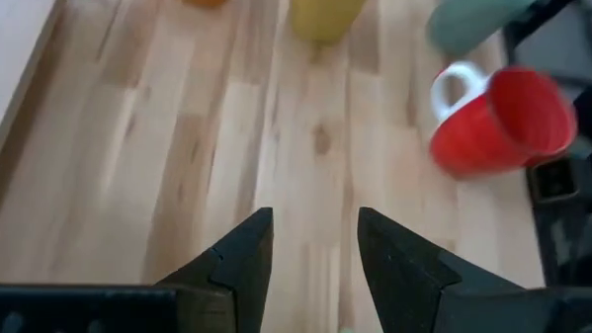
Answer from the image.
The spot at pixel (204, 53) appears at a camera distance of 353 millimetres.
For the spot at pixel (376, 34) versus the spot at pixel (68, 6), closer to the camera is the spot at pixel (68, 6).
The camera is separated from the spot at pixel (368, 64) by 395 millimetres.
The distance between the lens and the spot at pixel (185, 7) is 369 millimetres.
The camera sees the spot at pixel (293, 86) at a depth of 363 millimetres.
